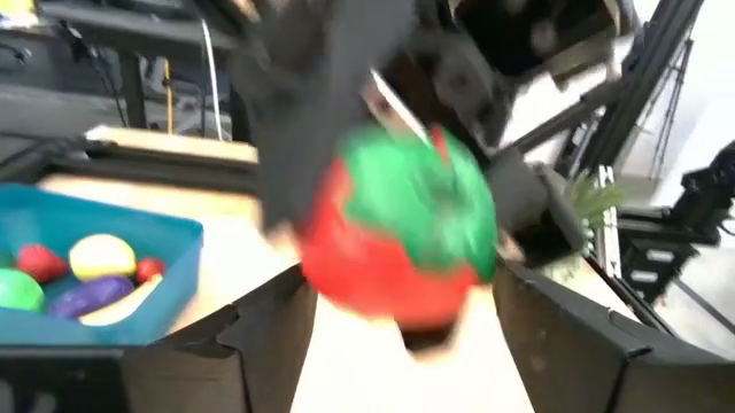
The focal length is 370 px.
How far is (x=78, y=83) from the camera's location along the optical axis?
115.07 inches

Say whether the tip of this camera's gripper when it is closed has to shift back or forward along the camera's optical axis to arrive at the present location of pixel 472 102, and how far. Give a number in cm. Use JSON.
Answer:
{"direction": "forward", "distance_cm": 3.7}

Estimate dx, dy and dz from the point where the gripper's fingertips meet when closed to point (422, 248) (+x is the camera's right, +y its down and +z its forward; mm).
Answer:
(-1, -12, -43)

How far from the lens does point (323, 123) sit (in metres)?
0.075

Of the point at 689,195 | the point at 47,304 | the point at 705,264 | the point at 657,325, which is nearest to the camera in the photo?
the point at 47,304

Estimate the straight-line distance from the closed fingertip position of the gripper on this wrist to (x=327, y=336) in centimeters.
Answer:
23.7

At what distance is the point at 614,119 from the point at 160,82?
2460 millimetres

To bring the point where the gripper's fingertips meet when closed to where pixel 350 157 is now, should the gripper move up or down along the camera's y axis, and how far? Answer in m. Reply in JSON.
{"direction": "up", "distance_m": 0.029}

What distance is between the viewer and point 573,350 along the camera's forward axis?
6.8 cm

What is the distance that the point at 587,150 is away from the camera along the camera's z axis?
0.519m

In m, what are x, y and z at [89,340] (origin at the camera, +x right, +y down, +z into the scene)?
(-0.168, 0.078, 0.219)

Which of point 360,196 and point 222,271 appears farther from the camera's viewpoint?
point 222,271

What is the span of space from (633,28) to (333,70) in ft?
0.388

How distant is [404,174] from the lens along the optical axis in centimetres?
6.6

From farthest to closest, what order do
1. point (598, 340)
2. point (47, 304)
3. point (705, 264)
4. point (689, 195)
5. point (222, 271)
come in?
point (705, 264), point (689, 195), point (222, 271), point (47, 304), point (598, 340)

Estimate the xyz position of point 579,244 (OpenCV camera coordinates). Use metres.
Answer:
(0.089, 0.015, 0.159)

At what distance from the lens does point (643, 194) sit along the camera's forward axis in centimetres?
309.8

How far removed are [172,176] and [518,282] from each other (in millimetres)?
499

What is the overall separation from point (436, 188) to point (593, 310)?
40mm

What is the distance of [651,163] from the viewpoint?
10.683 feet

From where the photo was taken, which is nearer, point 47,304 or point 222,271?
point 47,304

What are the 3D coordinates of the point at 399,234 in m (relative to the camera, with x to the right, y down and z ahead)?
(0.005, 0.004, 0.065)

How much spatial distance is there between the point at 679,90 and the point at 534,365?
3.907 meters

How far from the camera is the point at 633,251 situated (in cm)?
58.7

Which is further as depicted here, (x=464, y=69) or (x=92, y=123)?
(x=92, y=123)

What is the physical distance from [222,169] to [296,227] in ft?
1.627

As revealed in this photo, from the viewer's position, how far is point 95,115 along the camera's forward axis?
261.2 centimetres
